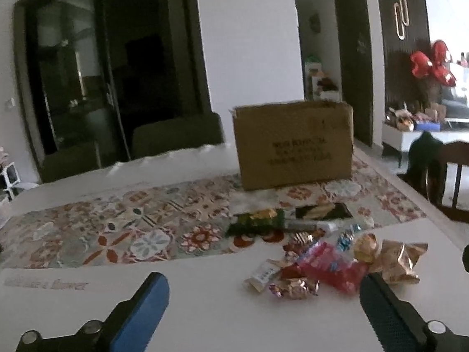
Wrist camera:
Query: Kindly provide the distance between the green bag at [257, 222] and the brown cardboard box at [294, 145]. Report lengths in millimeters.
Result: 178 millimeters.
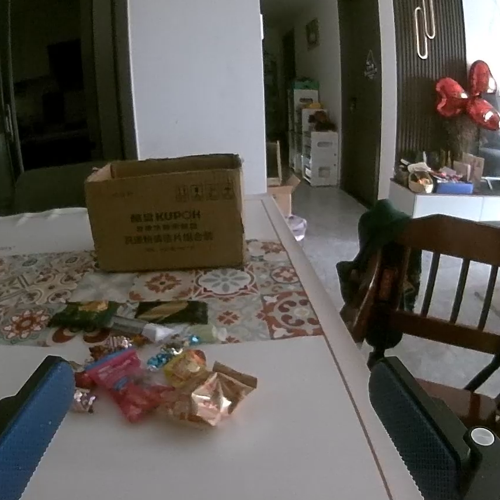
Query: Kindly provide the distance between the cardboard box at [167, 213] and the snacks at [158, 374]. Report lengths in millimeters.
Result: 244 millimeters.
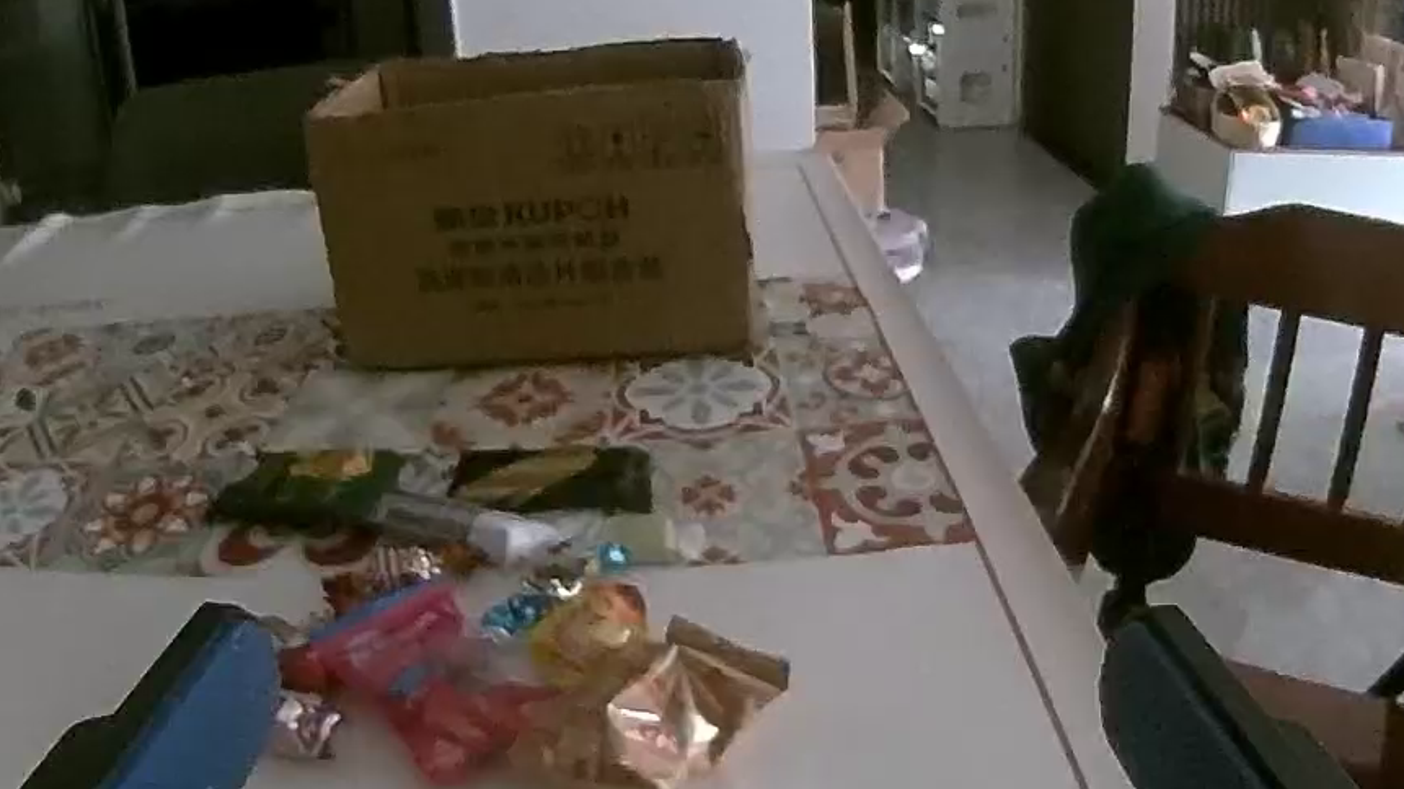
Query: Kindly provide the distance between the wooden chair at [1383, 537] and the box at [538, 217]. Report lengths in millimeters.
Result: 536 millimeters.
